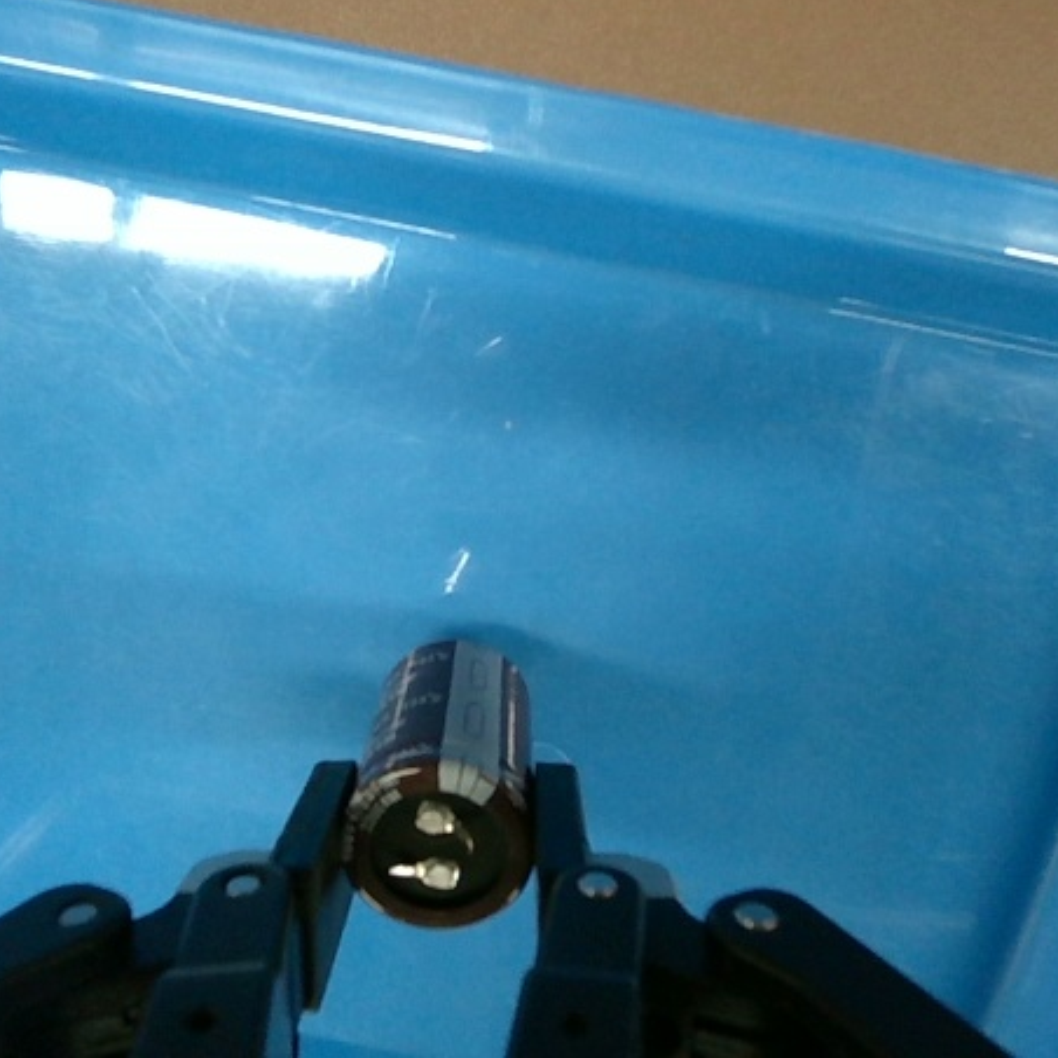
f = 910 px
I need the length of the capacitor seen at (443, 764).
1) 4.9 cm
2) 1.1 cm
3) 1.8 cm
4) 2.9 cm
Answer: 1
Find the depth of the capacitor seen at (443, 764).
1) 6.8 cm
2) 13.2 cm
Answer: 2
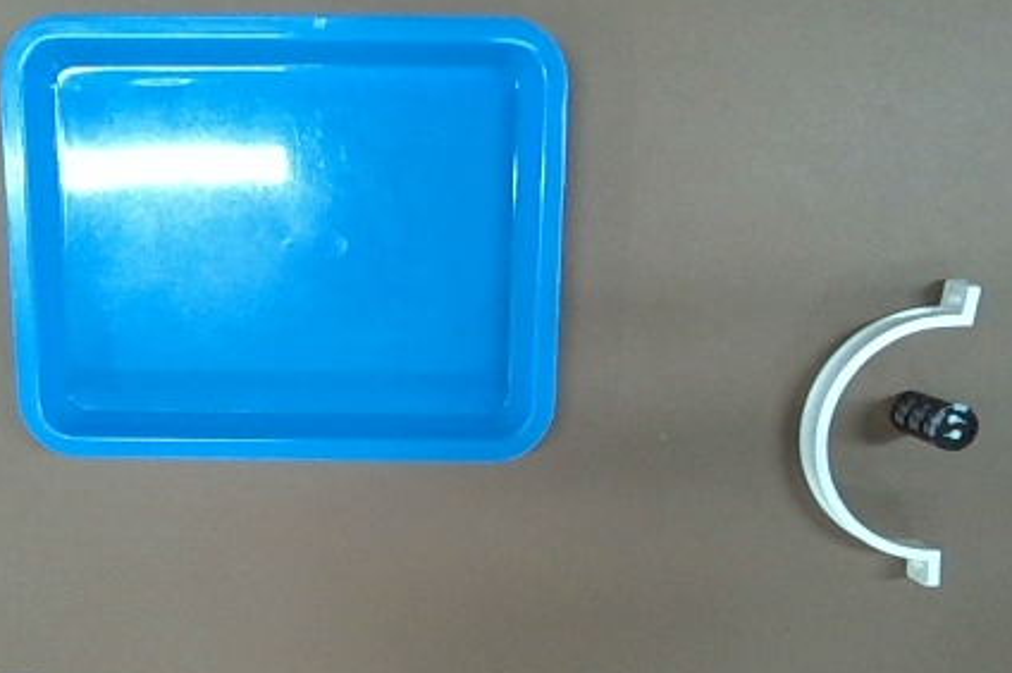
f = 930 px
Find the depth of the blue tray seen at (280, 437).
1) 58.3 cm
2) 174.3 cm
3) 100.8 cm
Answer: 1
